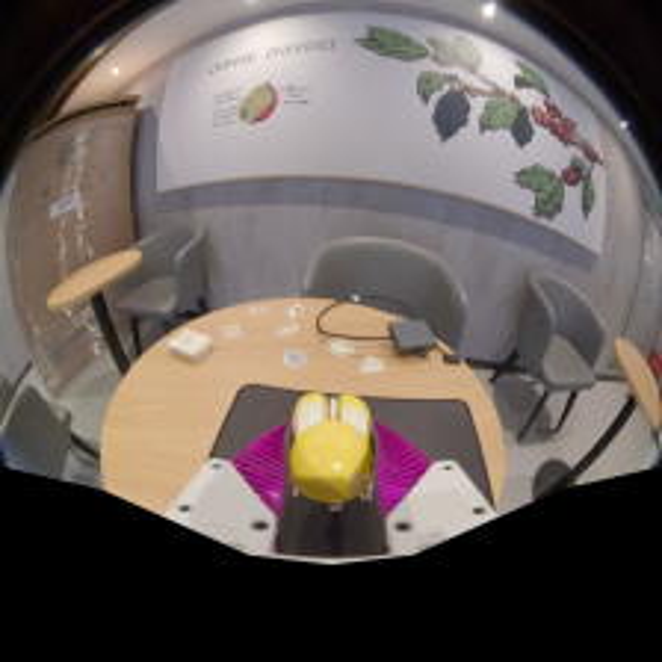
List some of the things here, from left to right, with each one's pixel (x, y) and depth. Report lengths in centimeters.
1. round wooden table: [164, 418], 26.0 cm
2. gray chair: [166, 285], 139.6 cm
3. white small box: [190, 344], 35.8 cm
4. sticker: [231, 332], 42.1 cm
5. sticker: [285, 329], 43.8 cm
6. sticker: [294, 359], 37.6 cm
7. gray chair: [344, 267], 107.7 cm
8. sticker: [344, 347], 40.6 cm
9. sticker: [373, 364], 37.2 cm
10. black external drive: [412, 335], 38.9 cm
11. black mouse pad: [441, 430], 27.2 cm

